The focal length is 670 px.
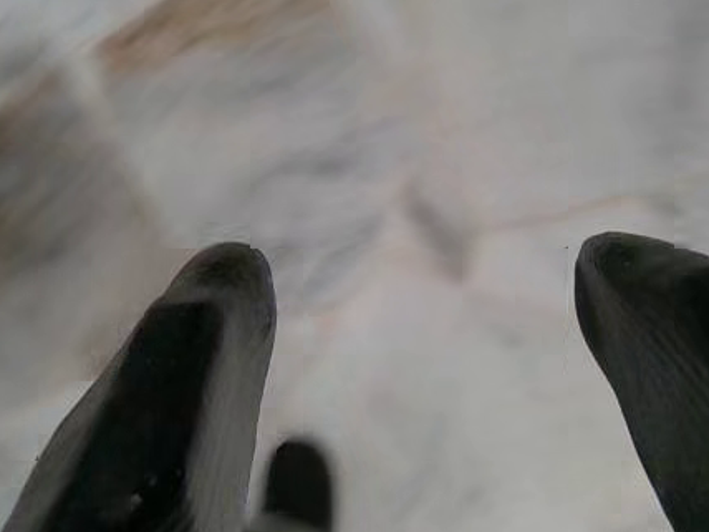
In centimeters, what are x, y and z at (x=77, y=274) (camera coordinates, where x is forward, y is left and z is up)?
(80.2, 33.3, -1.0)

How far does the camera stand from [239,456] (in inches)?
3.20

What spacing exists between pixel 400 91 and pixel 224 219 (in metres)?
0.26

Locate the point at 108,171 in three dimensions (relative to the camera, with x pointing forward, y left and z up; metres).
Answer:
(0.813, 0.302, 0.116)

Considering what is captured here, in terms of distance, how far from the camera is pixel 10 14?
0.85 meters

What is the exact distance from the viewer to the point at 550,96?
79.7cm

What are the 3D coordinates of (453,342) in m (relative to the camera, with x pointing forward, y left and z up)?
(0.713, -0.104, -0.080)

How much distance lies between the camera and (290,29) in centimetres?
82.3

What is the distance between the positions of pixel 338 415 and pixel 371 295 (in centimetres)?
13.0

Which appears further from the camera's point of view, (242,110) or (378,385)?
(242,110)

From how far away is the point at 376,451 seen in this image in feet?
2.27

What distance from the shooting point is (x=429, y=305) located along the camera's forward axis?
726 millimetres

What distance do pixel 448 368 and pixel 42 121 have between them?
581 millimetres

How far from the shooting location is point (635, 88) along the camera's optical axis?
79.8 cm

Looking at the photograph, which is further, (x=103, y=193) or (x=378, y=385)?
(x=103, y=193)

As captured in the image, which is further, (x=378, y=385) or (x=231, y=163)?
(x=231, y=163)

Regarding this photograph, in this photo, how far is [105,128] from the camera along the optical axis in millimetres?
820

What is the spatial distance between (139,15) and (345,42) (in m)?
0.27

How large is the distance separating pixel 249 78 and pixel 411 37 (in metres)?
0.21

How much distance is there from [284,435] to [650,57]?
0.62 m

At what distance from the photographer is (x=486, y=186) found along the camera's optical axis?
77.6cm
